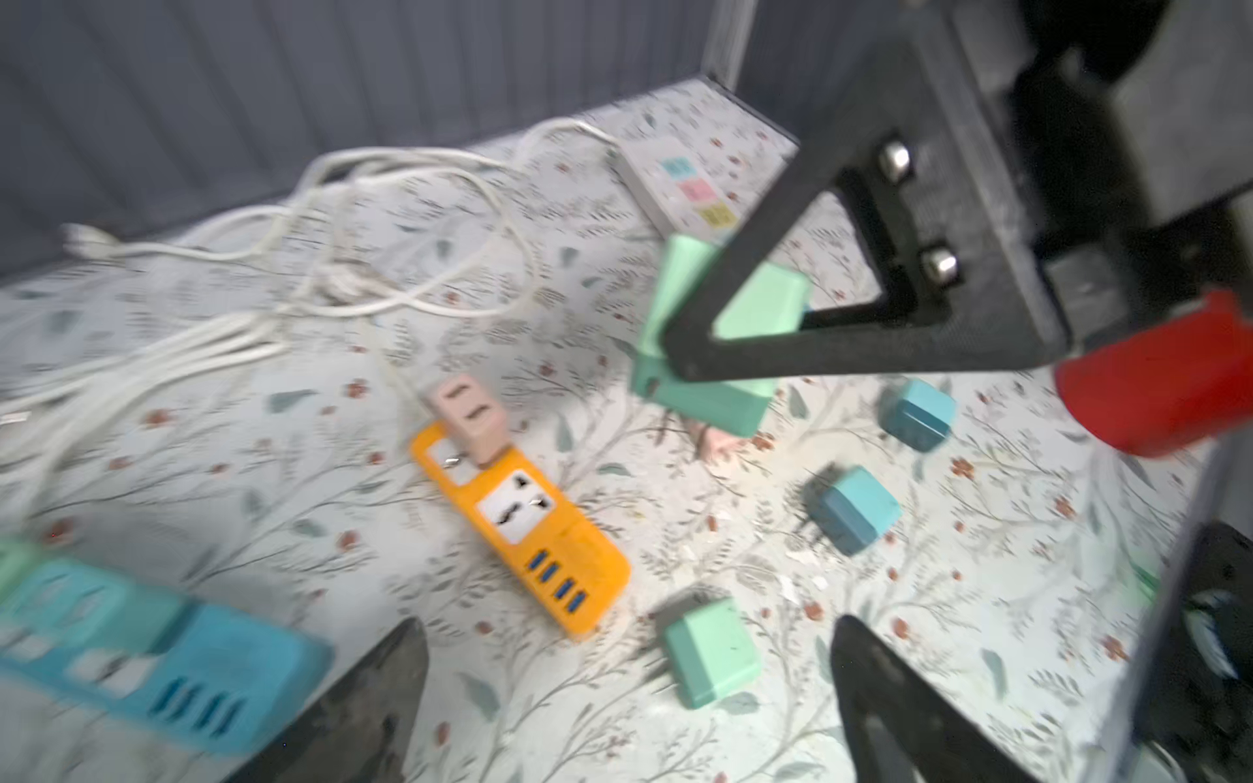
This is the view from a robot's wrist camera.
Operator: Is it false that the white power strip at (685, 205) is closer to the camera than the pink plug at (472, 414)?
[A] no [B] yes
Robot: [B] yes
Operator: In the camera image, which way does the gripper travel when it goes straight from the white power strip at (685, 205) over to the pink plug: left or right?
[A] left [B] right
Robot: [A] left
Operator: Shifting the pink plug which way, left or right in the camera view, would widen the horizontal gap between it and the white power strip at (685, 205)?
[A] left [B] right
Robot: [A] left
